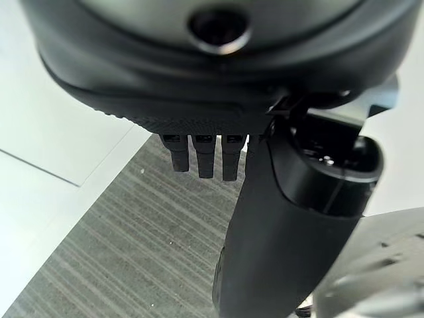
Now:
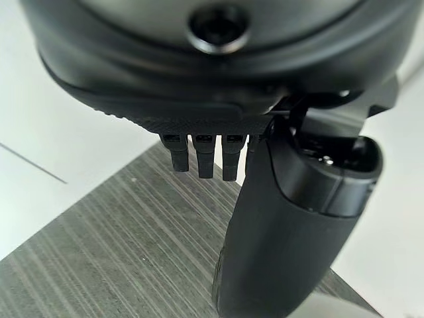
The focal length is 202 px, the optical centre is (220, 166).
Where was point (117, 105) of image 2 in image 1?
on the gripper
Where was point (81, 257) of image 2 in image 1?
[110, 254]
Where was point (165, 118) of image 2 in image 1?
on the gripper
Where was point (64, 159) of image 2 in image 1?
[70, 161]
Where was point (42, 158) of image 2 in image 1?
[48, 163]
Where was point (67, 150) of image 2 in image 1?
[71, 151]
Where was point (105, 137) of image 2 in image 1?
[105, 132]
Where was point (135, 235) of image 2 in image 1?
[157, 223]
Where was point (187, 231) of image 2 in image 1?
[206, 209]
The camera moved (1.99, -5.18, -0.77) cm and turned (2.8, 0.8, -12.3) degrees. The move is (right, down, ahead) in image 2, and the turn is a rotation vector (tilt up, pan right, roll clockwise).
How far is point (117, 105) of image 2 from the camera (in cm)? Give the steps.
Match in image 1: it moves with the camera, so can't triangulate
Depth ≈ 6.3 cm
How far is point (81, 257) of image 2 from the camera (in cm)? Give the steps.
Match in image 1: (110, 254)
Lens distortion: small
Corrected for the turn = (110, 254) rotated by (-2.8, -0.8, 12.3) degrees = (86, 240)
Shift in y = 240 - 257 = -17 px
Pixels from centre = 240 - 166 = 74 px
Depth = (focal length × move down - pixels from centre × move ahead) / shift = (202 × (-5.18) - 74 × (-0.77)) / (-17) = (-1046.36 - (-56.98)) / (-17) = -989.38 / (-17) = 58.2 cm
